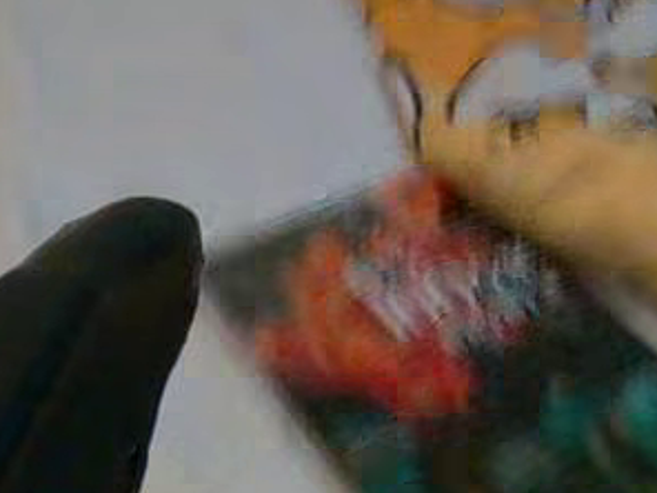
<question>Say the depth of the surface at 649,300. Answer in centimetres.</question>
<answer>39 cm</answer>
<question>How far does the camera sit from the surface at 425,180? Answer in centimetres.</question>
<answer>42 cm</answer>
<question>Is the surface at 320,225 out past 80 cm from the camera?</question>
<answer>no</answer>
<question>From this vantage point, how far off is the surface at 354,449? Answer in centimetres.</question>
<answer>31 cm</answer>
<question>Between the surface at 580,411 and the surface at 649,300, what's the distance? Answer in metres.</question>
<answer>0.08 m</answer>
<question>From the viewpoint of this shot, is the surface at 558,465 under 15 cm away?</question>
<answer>no</answer>
